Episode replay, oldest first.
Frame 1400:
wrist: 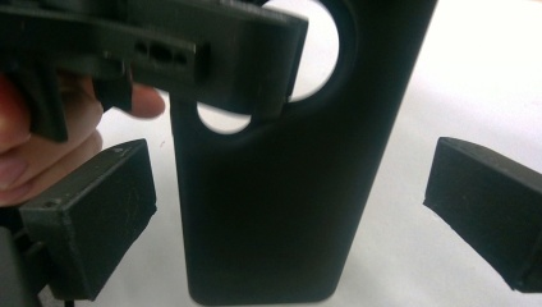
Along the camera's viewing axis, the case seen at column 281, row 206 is 4.7 in out.
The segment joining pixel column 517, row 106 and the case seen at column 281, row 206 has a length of 8.3 in.
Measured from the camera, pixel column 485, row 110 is 8.5 in away.
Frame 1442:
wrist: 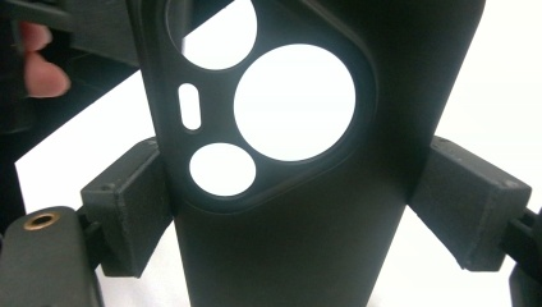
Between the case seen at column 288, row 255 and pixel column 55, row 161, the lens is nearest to the case seen at column 288, row 255.
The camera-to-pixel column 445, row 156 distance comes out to 3.0 in.
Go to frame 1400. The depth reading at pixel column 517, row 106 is 8.2 in.
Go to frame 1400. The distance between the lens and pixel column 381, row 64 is 3.6 in.
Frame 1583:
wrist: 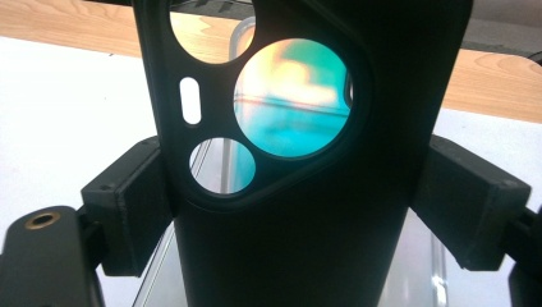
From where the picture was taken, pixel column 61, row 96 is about 9.6 in away.
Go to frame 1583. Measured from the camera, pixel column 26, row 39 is 12.7 in away.
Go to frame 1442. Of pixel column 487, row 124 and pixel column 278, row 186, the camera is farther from pixel column 487, row 124.
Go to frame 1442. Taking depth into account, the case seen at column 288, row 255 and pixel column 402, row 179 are 1.7 in apart.
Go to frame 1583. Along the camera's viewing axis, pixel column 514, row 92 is 9.8 in out.
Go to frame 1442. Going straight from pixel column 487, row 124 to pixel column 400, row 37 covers 7.3 in.
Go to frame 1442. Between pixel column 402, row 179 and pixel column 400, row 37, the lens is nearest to pixel column 400, row 37.
